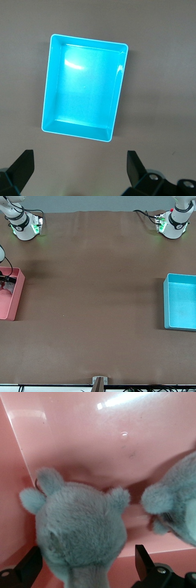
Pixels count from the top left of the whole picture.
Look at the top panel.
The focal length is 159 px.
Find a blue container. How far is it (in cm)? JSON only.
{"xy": [82, 94], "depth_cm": 61.1}
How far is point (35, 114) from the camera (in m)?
0.633
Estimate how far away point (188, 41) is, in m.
0.561
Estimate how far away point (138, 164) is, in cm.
12.3
